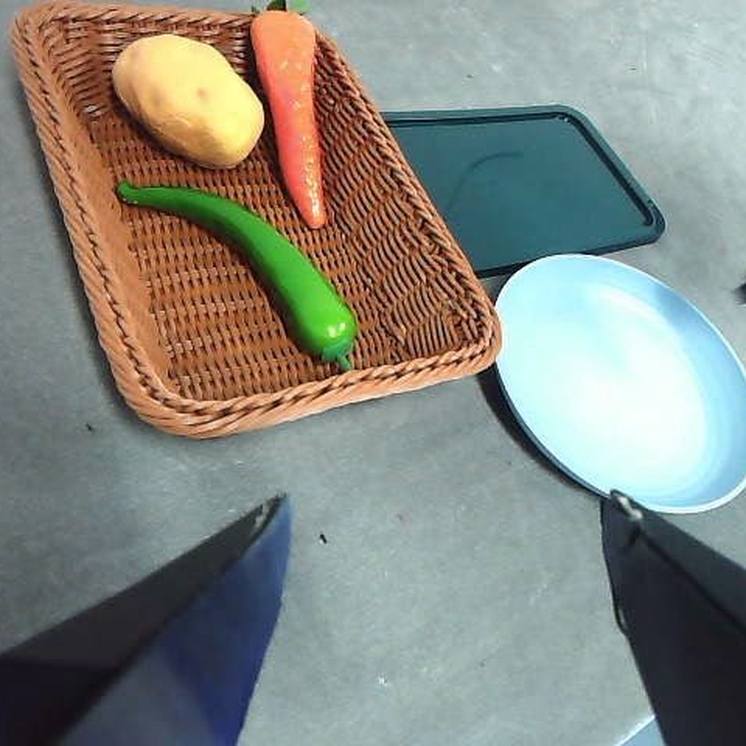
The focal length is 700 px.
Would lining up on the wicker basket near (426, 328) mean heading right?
No.
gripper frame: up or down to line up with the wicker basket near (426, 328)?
Move down.
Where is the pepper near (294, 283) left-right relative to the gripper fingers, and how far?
8.1 cm to the left or so.
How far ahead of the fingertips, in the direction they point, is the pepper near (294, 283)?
Looks like 25.0 cm.
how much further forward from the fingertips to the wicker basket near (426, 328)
27.2 cm.
